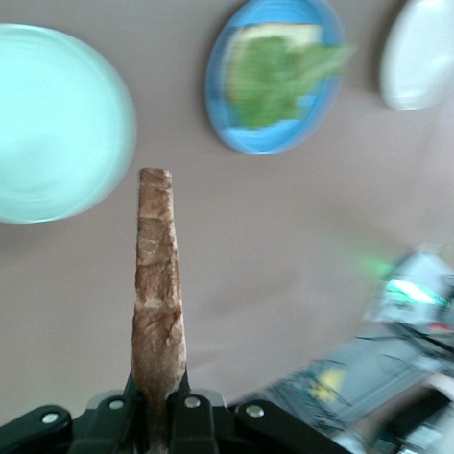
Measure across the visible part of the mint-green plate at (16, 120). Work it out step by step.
Real size ≈ 20.1 cm
Edge pixels: (17, 25), (17, 222)
Size in pixels = 222 − 25 = 197 px
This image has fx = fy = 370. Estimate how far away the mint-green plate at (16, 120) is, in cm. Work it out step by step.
Depth = focal length × real size / size in pixels = 370 × 20.1 / 197 = 37.8 cm
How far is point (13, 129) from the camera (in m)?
0.38
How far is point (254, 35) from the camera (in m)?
0.45
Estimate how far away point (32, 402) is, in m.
0.61
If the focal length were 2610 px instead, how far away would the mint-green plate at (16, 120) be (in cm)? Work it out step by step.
Depth = focal length × real size / size in pixels = 2610 × 20.1 / 197 = 266.3 cm
